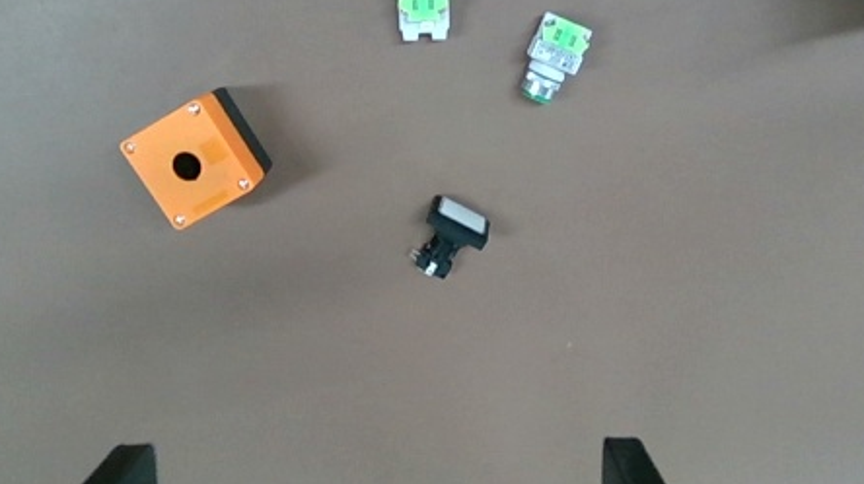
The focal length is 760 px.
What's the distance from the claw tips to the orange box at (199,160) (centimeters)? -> 42 centimetres
